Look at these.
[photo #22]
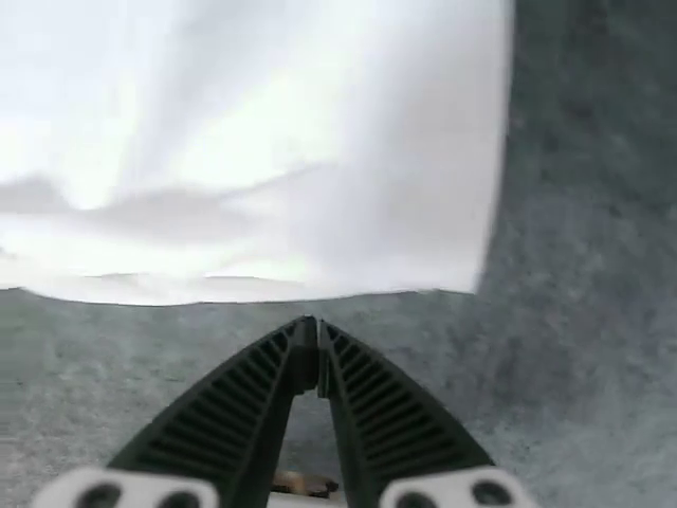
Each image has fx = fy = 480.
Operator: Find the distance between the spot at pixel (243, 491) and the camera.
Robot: 7.9 centimeters.
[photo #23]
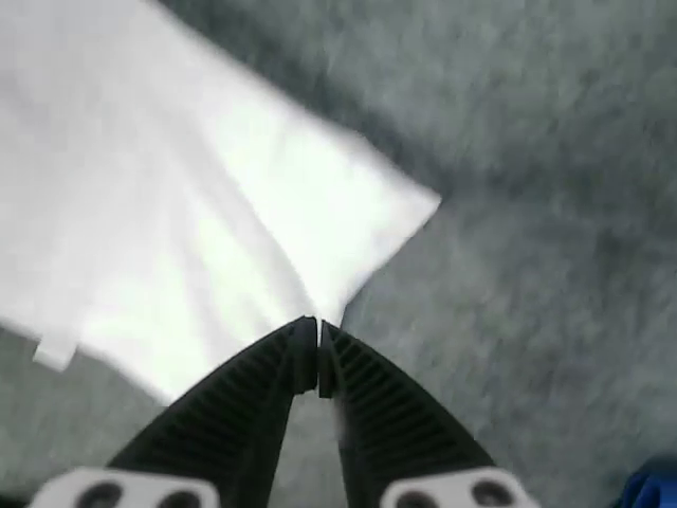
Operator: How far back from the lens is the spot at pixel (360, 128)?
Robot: 19.0 centimeters.
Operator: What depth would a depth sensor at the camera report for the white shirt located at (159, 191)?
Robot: 19.9 centimeters.
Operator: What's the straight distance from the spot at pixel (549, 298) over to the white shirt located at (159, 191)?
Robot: 17.9 centimeters.
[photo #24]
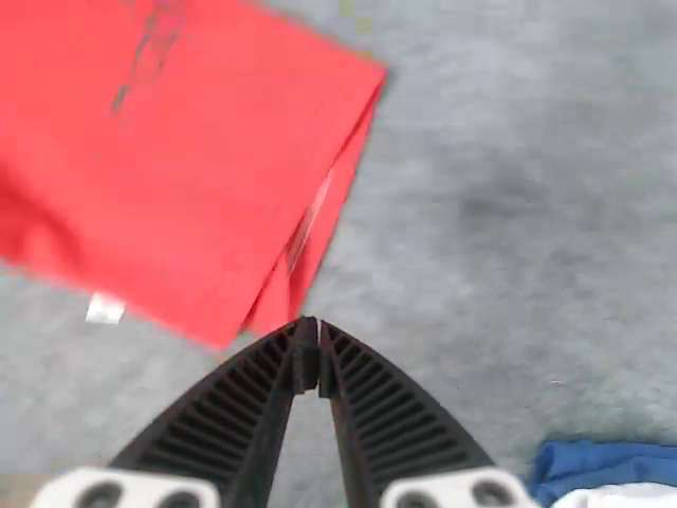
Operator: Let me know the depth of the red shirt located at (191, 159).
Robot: 21.1 centimeters.
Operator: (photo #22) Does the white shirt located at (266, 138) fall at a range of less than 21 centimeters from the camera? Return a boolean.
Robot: True
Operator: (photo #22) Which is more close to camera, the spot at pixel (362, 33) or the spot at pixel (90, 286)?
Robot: The spot at pixel (362, 33).
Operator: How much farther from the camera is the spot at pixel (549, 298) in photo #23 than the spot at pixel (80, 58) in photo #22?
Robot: 8.3 centimeters.
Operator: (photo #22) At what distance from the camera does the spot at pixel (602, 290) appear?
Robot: 16.9 centimeters.
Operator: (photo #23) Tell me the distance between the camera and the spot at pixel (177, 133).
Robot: 19.0 centimeters.
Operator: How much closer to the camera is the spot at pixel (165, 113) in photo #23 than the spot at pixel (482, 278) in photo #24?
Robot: 5.0 centimeters.
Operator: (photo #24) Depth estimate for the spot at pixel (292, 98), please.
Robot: 21.0 centimeters.
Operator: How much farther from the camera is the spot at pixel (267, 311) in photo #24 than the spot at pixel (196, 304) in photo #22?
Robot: 5.8 centimeters.
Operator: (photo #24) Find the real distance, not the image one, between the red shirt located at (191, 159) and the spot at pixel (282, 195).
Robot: 4.2 centimeters.
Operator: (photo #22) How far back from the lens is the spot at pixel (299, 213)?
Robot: 15.6 centimeters.
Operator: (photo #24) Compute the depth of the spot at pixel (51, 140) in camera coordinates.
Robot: 20.3 centimeters.
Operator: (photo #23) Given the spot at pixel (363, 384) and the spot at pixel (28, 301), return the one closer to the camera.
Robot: The spot at pixel (363, 384).
